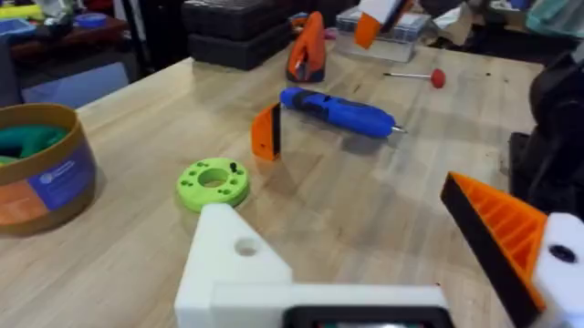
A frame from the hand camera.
width of the blue screwdriver located at (351, 115) (centimetres)? Round it. Tell me briefly. Answer: The width of the blue screwdriver located at (351, 115) is 4cm.
How far is the blue screwdriver located at (351, 115) from me, looking through this camera (centimetres)? Round it. Tell me briefly. Answer: From the viewpoint of this photo, the blue screwdriver located at (351, 115) is 52cm away.
At what distance from the camera does the lime green disc located at (213, 181) appear (centimetres)? Round it. Tell me briefly. Answer: The lime green disc located at (213, 181) is at a depth of 44cm.
Give the true size of the blue screwdriver located at (351, 115) along its longest axis. Measure in centimetres. Round it. Tell me briefly. Answer: The real-world length of the blue screwdriver located at (351, 115) comes to approximately 22cm.
